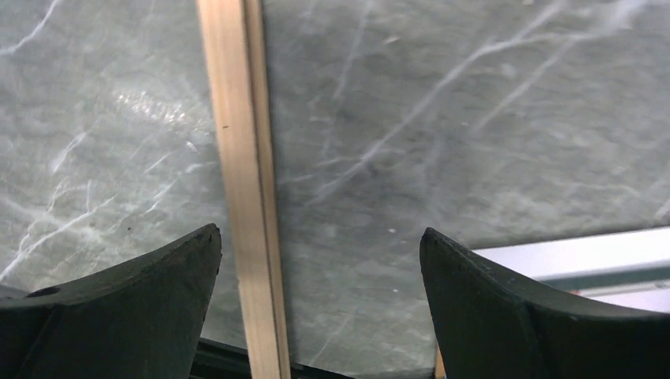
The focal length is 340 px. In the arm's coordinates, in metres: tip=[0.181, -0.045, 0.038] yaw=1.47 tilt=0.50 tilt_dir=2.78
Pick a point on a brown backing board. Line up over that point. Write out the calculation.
Brown backing board: at (231, 20)
Where the gripper would land: (313, 200)
Error right in the image ≈ -0.032 m
Error up in the image ≈ 0.083 m
Image right, in the arm's axes = (cos(yaw), sin(yaw)) = (cos(1.47), sin(1.47)) = (0.101, 0.995)
Image up, in the arm's axes = (-sin(yaw), cos(yaw)) = (-0.995, 0.101)
Move = error right × image right + error up × image up = -0.032 × (0.101, 0.995) + 0.083 × (-0.995, 0.101) = (-0.086, -0.023) m
New position = tip + move = (0.181, -0.045) + (-0.086, -0.023) = (0.095, -0.068) m
Distance to move = √((-0.086)² + (-0.023)²) = 0.089 m
Already lined up (within 0.02 m)? 0.089 ≥ 0.02, so no
